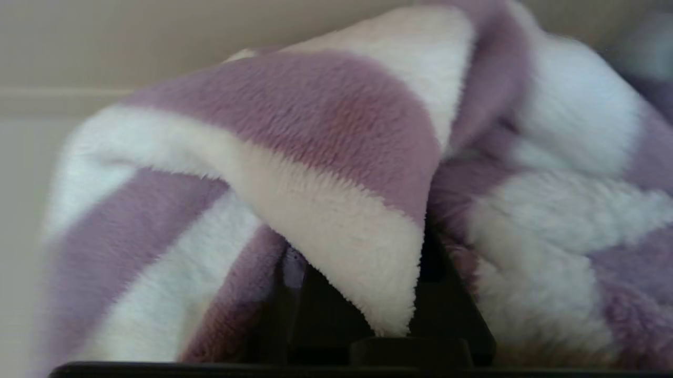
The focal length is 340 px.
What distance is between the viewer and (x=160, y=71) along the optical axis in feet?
0.54

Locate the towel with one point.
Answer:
(336,131)

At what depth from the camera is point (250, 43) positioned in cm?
15.7
